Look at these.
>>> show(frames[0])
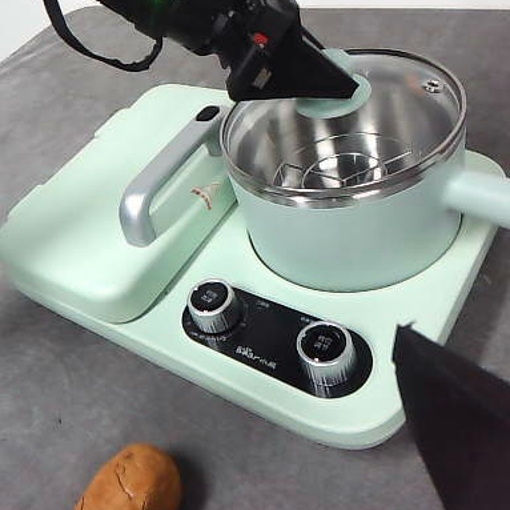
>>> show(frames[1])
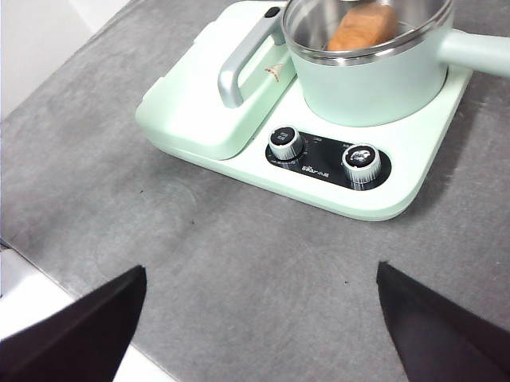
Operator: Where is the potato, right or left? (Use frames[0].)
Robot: left
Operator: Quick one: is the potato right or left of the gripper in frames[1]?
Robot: right
